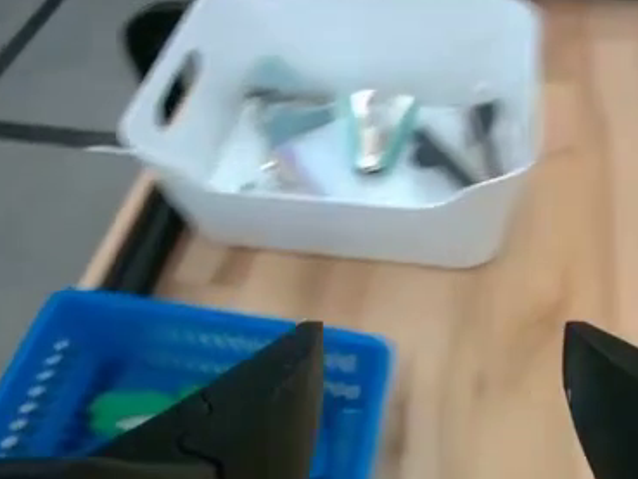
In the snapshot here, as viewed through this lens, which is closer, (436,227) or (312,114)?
(436,227)

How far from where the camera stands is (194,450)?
61 mm

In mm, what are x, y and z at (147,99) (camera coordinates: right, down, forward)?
(-85, -71, 297)

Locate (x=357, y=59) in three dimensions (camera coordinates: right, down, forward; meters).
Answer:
(0.025, -0.113, 0.352)

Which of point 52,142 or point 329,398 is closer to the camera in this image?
point 329,398

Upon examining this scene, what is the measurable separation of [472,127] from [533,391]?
15.6cm

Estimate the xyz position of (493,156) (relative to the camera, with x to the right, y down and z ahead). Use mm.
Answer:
(101, -48, 312)

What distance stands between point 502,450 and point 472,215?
0.11m

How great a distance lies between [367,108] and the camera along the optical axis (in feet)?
1.16

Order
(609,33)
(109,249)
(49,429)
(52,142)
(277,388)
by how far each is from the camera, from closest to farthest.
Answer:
(277,388), (49,429), (109,249), (609,33), (52,142)

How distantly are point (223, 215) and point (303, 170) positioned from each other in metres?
0.07

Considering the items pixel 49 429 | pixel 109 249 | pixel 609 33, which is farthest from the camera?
pixel 609 33

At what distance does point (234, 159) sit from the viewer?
0.36 metres

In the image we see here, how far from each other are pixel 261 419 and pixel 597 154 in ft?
1.06

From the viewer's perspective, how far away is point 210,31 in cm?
34.1

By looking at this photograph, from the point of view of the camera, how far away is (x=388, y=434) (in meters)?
0.26

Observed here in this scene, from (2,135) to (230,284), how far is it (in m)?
1.73

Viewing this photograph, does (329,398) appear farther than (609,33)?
No

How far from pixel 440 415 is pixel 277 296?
0.11 meters

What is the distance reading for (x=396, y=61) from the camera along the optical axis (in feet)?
1.13

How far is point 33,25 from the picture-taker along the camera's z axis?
2.10m

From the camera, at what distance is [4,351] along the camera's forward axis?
1.33 meters

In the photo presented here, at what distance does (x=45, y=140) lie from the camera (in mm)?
1731
